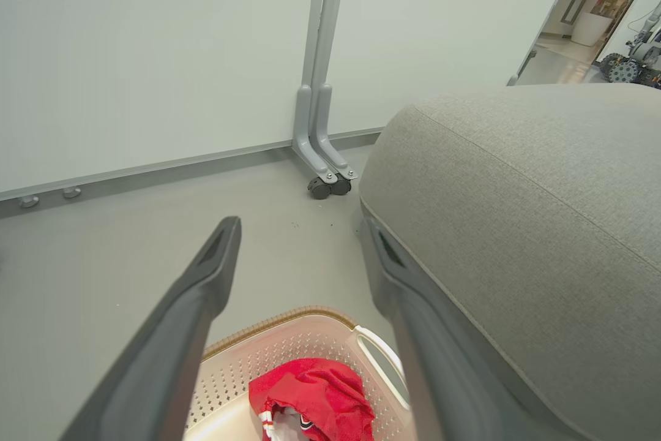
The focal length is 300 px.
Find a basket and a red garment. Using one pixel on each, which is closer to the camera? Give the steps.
Basket: at (311, 331), depth ~ 42.4 cm
Red garment: at (311, 384), depth ~ 35.6 cm
Compare the depths: 35.6 < 42.4
Closer to the camera: red garment
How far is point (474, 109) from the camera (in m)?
0.482
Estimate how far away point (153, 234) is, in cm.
65.6
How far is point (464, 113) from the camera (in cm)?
47.9
